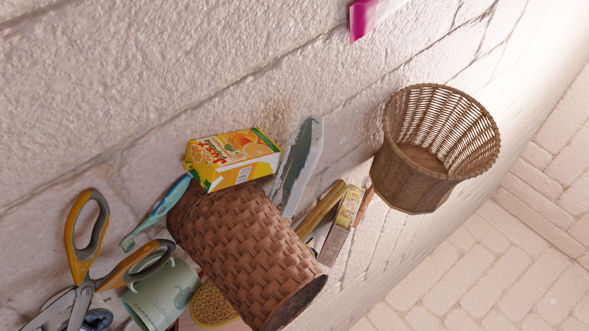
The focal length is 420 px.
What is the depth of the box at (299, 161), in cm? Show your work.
Edge pixels: (322, 118), (280, 212)
Real size across the view ≈ 15.7 cm
Size in the image = sqrt((322 - 280)^2 + (212 - 118)^2) = 103 px
Depth = focal length * real size / size in the image = 420 * 15.7 / 103 = 64.0 cm
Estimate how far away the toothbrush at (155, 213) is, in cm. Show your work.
Edge pixels: (191, 176), (123, 250)
Real size across the view ≈ 13.4 cm
Size in the image = sqrt((191 - 123)^2 + (250 - 176)^2) = 100 px
Depth = focal length * real size / size in the image = 420 * 13.4 / 100 = 56.3 cm
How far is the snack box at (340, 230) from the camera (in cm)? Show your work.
Edge pixels: (357, 186), (324, 265)
Real size across the view ≈ 20.1 cm
Size in the image = sqrt((357 - 324)^2 + (265 - 186)^2) = 86 px
Depth = focal length * real size / size in the image = 420 * 20.1 / 86 = 98.2 cm
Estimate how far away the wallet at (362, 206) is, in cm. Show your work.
Edge pixels: (373, 186), (352, 227)
Real size across the view ≈ 11.8 cm
Size in the image = sqrt((373 - 352)^2 + (227 - 186)^2) = 46 px
Depth = focal length * real size / size in the image = 420 * 11.8 / 46 = 107.7 cm
